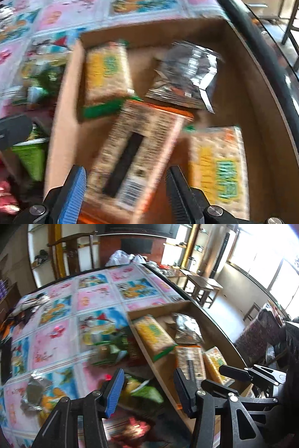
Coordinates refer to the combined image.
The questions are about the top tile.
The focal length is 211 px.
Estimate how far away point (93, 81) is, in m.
0.234
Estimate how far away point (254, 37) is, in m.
0.254
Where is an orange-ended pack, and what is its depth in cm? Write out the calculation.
Location: (135, 170)
Edge pixels: (97, 156), (159, 180)
Size in pixels = √((159 - 97)² + (180 - 156)²) = 66 px
Real size ≈ 5.7 cm
Distance from the camera = focal length × real size / size in pixels = 211 × 5.7 / 66 = 18.2 cm
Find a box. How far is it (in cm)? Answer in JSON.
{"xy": [257, 98], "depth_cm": 18.7}
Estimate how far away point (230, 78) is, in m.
0.225
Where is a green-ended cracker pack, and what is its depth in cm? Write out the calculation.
Location: (107, 81)
Edge pixels: (86, 83), (130, 73)
Size in pixels = √((130 - 86)² + (83 - 73)²) = 45 px
Real size ≈ 5.1 cm
Distance from the camera = focal length × real size / size in pixels = 211 × 5.1 / 45 = 23.9 cm
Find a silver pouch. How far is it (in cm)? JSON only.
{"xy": [186, 77], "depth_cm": 20.3}
